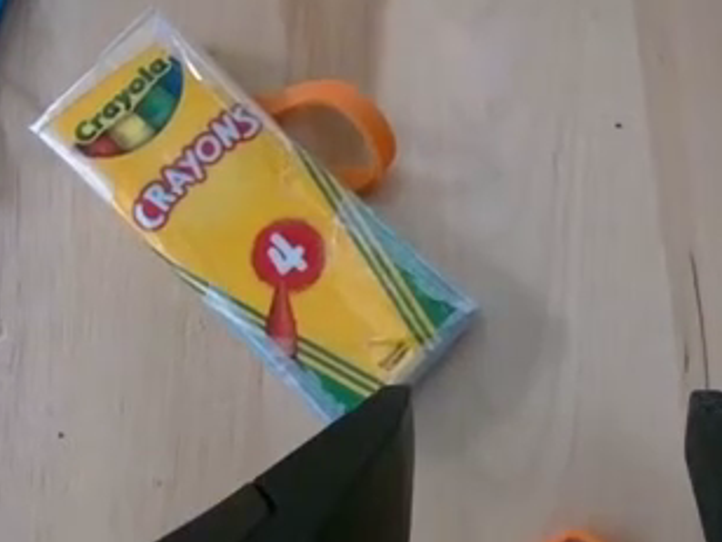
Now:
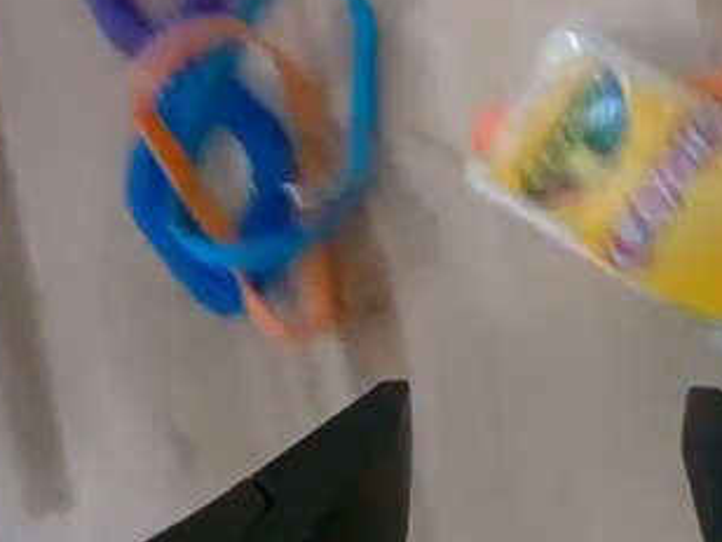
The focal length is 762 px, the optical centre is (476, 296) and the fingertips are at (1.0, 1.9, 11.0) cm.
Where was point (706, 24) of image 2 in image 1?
[291, 58]
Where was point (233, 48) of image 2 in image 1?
out of view
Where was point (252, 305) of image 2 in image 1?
out of view
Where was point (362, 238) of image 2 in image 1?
out of view
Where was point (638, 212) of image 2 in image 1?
[168, 179]
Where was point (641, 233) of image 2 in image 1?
[165, 197]
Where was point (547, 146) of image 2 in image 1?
[106, 109]
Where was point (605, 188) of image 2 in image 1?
[146, 155]
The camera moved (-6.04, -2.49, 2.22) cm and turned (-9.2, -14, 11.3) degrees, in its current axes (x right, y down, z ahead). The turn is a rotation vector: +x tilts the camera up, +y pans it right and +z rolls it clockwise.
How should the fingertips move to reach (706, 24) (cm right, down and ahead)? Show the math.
In image 1: (291, 58)
Lens distortion: small
Without the rotation = (291, 58) rotated by (9.2, 14, -11.3) degrees = (419, -48)
Parallax in x = 419 − 706 = -287 px
Pixels from centre = 419 − 476 = -57 px
Depth = (focal length × move right − pixels from centre × move ahead) / parallax = (762 × (-6.04) − (-57) × 2.22) / (-287) = (-4602.48 − (-126.54)) / (-287) = -4475.94 / (-287) = 15.6 cm
Right of the camera = (x − centre x) × depth / focal length = (706 − 476) × 15.6 / 762 = 4.7 cm
Down from the camera = (y − centre y) × depth / focal length = (24 − 296) × 15.6 / 762 = -5.6 cm
From the fingertips = (right, down, depth) − fingertips = (4.7, -5.6, 15.6) − (1.0, 1.9, 11.0) = (3.7, -7.5, 4.6) cm
Between the fingers? no
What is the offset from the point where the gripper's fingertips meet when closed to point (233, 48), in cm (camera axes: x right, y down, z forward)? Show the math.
In image 1: out of view, so can't triangulate
Depth by eye ≈ 17.6 cm
Right of the camera = (x − centre x) × depth / focal length = (233 − 476) × 17.6 / 762 = -5.6 cm
Down from the camera = (y − centre y) × depth / focal length = (48 − 296) × 17.6 / 762 = -5.7 cm
From the fingertips = (right, down, depth) − fingertips = (-5.6, -5.7, 17.6) − (1.0, 1.9, 11.0) = (-6.6, -7.6, 6.6) cm
Between the fingers? no
